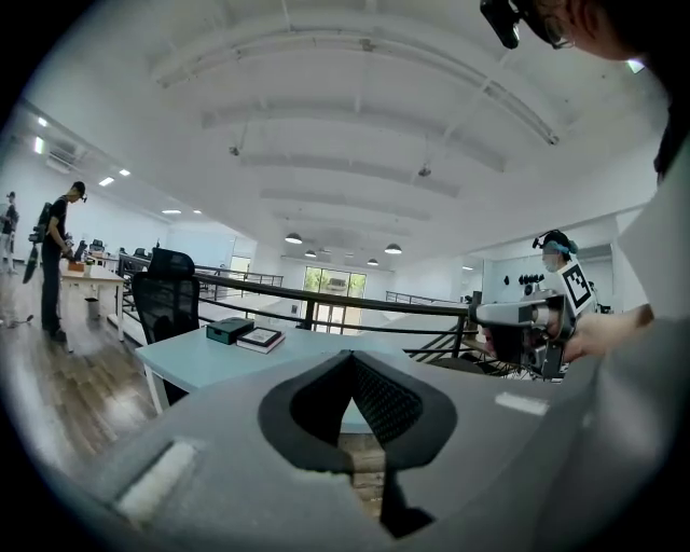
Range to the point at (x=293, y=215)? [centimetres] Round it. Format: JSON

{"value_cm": 546}

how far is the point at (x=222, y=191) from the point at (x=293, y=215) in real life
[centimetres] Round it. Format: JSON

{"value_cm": 267}

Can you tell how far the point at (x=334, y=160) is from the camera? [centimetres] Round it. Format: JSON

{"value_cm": 315}

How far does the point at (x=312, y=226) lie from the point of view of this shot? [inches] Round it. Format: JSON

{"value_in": 232}

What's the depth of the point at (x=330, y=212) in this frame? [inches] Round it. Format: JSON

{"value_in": 203}

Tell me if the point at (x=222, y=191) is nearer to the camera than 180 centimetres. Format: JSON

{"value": false}

